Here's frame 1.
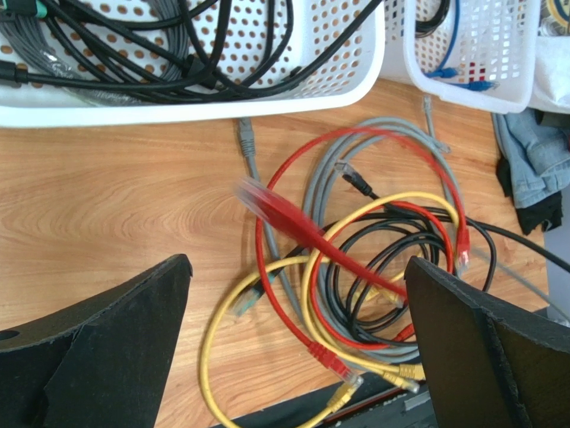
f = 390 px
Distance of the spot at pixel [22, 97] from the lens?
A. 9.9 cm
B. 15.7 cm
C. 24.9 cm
C
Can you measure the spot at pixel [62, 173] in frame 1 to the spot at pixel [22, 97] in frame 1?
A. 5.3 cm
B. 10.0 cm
A
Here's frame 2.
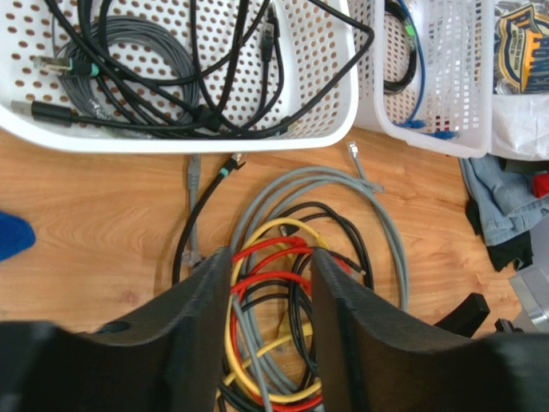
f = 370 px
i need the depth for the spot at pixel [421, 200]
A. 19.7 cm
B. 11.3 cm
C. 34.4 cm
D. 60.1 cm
D
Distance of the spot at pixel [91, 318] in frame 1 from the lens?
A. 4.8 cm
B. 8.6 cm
B
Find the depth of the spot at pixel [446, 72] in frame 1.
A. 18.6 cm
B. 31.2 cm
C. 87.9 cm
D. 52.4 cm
D
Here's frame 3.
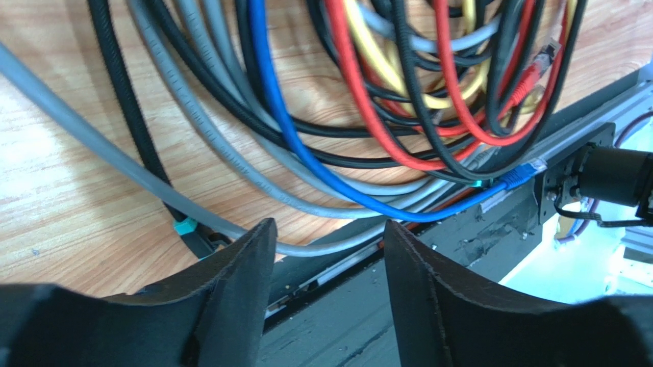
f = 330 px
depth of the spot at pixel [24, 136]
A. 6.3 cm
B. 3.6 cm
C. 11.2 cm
C
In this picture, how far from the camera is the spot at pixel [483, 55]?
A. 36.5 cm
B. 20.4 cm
B
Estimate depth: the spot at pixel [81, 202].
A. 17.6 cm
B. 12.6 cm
B
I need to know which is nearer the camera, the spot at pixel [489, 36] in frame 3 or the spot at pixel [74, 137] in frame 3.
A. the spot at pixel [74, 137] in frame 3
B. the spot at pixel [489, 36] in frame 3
A
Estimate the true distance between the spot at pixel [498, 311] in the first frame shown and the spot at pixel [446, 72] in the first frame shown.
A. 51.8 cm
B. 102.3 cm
A
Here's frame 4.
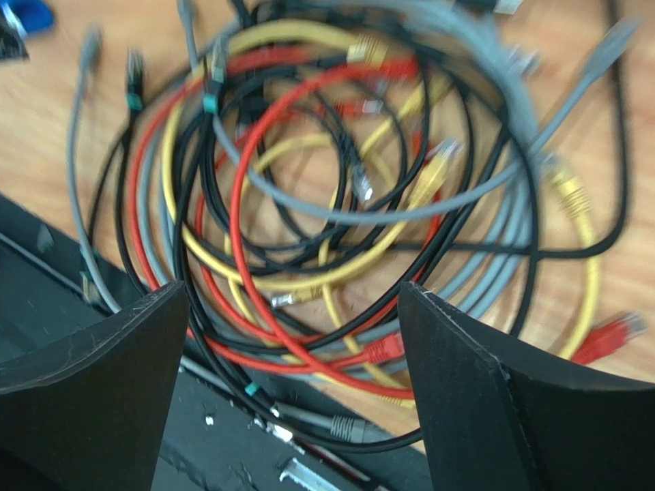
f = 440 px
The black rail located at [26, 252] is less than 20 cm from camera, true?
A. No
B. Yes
A
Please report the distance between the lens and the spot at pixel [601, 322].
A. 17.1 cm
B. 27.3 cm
B
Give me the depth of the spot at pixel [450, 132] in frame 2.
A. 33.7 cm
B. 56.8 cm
B
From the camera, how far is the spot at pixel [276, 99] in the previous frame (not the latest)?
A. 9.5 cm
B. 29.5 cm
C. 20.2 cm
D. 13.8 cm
D
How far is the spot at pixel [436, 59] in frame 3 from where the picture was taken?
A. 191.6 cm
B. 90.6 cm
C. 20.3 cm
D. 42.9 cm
C
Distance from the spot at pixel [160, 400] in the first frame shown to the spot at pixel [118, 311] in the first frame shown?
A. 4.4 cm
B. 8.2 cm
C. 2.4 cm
A
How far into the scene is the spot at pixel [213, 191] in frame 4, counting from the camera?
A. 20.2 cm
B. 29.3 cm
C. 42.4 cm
B
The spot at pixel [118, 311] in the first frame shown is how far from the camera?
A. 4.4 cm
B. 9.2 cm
B
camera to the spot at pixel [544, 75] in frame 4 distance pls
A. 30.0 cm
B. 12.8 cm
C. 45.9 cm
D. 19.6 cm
A
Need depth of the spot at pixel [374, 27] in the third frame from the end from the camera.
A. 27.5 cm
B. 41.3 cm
B
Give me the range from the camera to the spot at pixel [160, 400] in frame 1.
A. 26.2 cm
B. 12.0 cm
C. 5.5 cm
B
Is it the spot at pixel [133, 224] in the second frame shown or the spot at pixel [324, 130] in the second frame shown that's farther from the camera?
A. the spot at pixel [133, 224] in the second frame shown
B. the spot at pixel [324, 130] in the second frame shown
B
